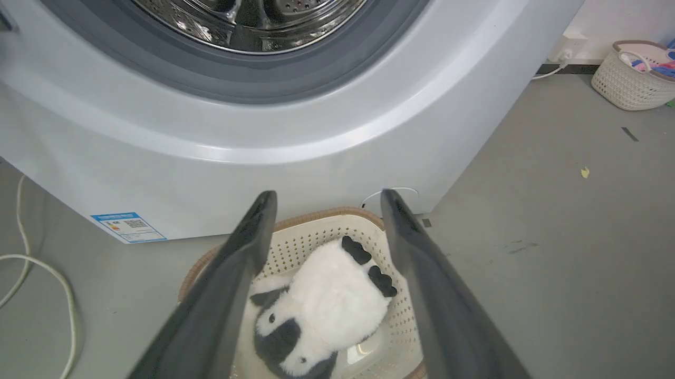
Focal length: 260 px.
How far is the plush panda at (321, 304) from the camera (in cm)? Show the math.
Actual size ≈ 20.4 cm
Endpoints: (260, 358), (372, 261)
Size in the image = √((372 − 260)² + (358 − 261)²) = 148 px
Distance from the camera = focal length × actual size / size in the image = 260 × 20.4 / 148 = 35.8 cm
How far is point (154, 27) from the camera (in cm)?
26.8
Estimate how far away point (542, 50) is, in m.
0.255
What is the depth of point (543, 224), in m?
0.579
